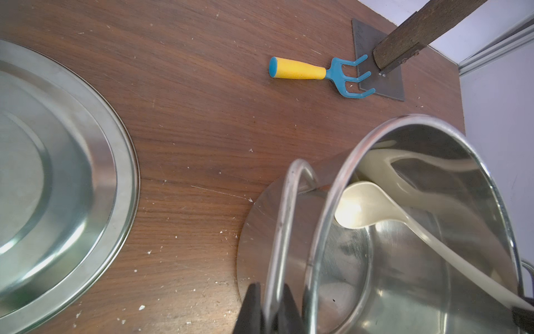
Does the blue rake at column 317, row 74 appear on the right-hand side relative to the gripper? yes
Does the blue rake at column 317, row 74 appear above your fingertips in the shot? yes
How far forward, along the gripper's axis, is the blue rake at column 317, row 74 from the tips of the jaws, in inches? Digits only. 12.1
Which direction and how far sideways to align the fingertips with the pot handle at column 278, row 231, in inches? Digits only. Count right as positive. 0.2
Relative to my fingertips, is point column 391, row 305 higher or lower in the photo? lower
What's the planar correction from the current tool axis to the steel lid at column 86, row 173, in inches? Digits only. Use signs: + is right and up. (-7.3, 0.2)
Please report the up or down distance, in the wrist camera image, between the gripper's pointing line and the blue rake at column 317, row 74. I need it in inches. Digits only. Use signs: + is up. 3.5
